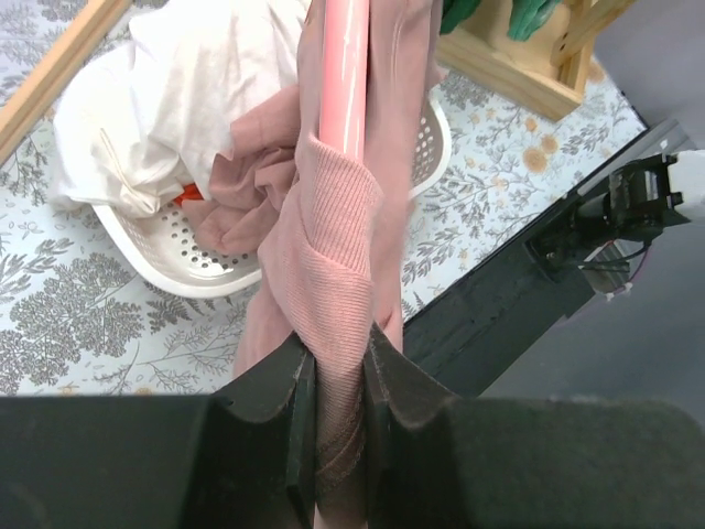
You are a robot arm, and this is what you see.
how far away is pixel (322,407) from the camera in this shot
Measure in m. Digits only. 0.10
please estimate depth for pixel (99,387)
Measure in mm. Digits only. 409
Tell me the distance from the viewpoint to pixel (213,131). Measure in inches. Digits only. 15
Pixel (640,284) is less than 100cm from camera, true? Yep.
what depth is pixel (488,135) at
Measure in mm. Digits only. 598
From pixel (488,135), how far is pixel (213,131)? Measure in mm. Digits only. 387
